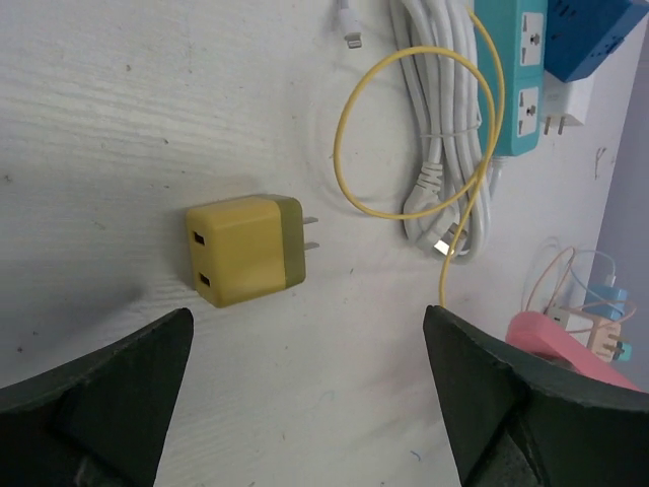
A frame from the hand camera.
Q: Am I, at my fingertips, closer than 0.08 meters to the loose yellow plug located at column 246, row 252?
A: Yes
